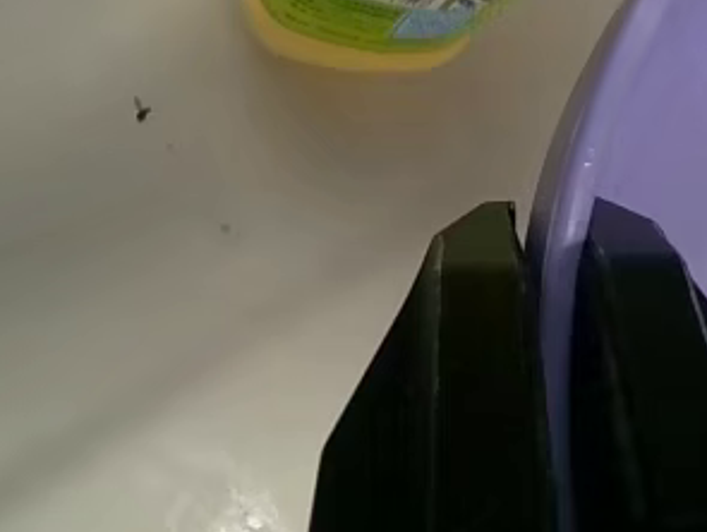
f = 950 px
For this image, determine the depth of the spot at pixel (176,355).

Roughly 23.8 centimetres

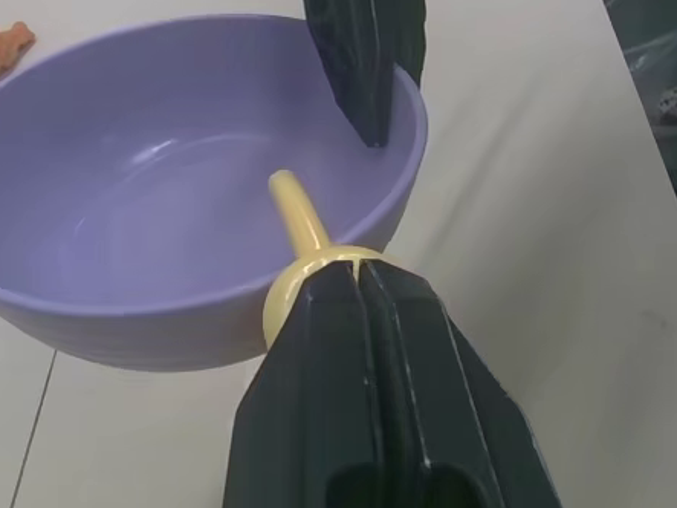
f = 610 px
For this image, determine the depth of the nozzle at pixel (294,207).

Roughly 12.3 centimetres

